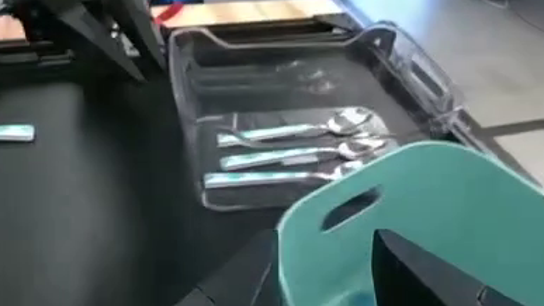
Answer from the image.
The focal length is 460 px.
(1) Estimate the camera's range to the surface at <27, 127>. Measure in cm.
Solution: Roughly 48.4cm.
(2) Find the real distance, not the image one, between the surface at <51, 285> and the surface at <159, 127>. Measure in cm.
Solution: roughly 20.8cm
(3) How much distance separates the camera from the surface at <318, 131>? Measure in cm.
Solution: Roughly 51.7cm.
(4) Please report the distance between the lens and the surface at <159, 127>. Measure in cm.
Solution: Depth: 50.7cm.
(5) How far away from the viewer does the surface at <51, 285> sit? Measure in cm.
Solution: 35.1cm.
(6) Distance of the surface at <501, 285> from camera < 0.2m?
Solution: no
